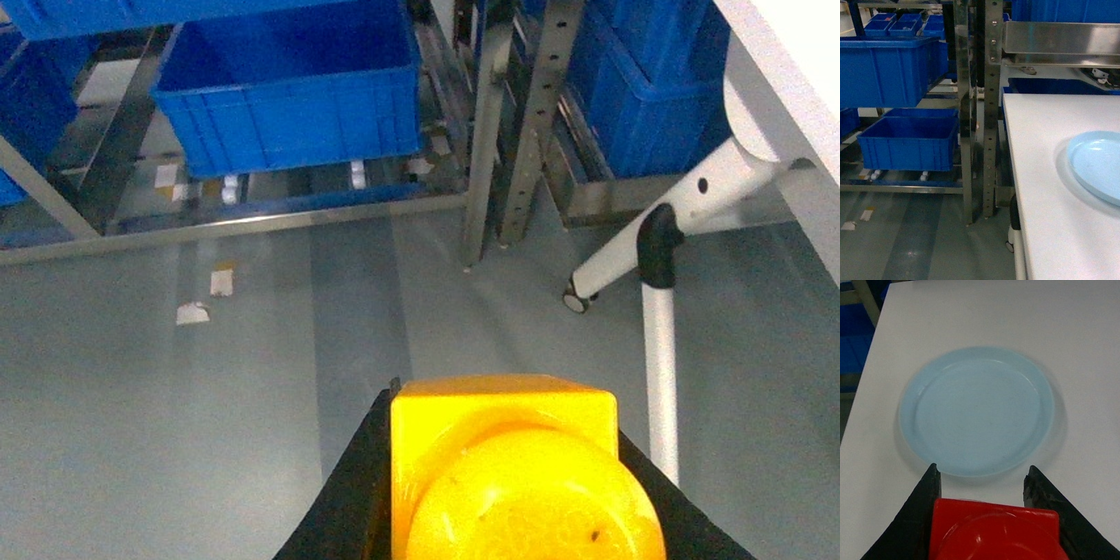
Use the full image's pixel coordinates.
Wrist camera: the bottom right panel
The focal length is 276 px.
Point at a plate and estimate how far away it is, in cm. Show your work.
Position in the image: (976, 408)
Edge pixels: (899, 412), (1053, 412)
Size in pixels = 1053 - 899 = 154 px
Real size ≈ 18.3 cm
Depth = focal length × real size / size in pixels = 276 × 18.3 / 154 = 32.8 cm
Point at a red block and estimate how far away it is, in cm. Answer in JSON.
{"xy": [998, 536], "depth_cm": 6.2}
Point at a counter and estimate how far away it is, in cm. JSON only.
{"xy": [1117, 330], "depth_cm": 38.2}
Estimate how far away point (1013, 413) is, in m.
0.325
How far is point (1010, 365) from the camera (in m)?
0.366
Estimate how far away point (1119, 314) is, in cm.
39.8
